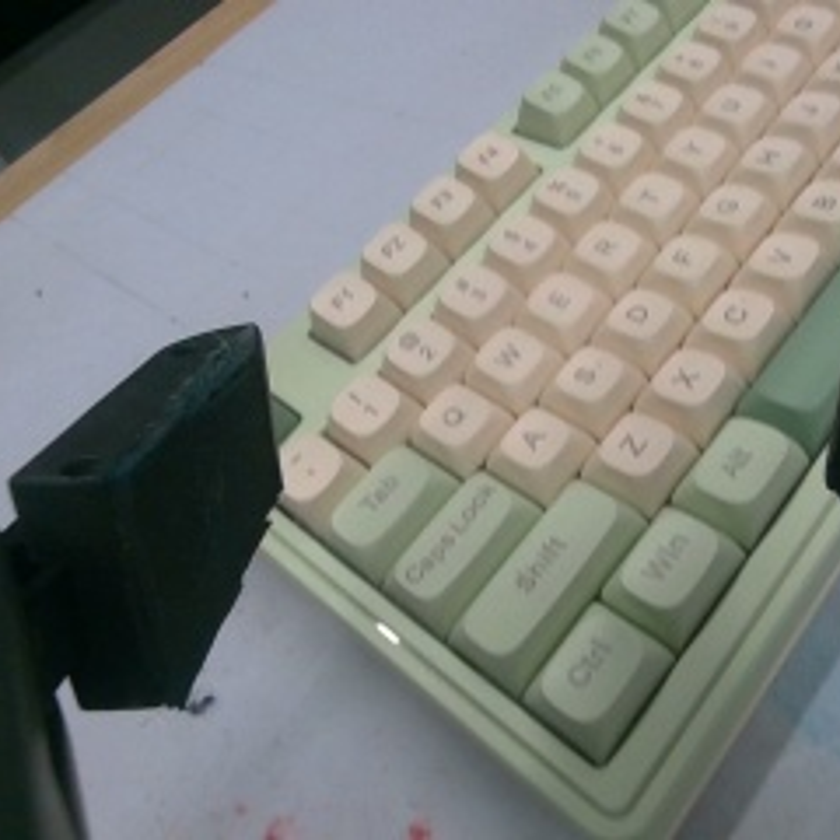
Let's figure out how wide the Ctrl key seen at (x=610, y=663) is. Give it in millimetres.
17mm wide.
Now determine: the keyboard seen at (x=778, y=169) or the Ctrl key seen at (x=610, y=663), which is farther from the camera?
Looks like the keyboard.
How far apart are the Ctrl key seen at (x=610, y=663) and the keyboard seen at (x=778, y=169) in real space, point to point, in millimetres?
Estimated: 124mm.
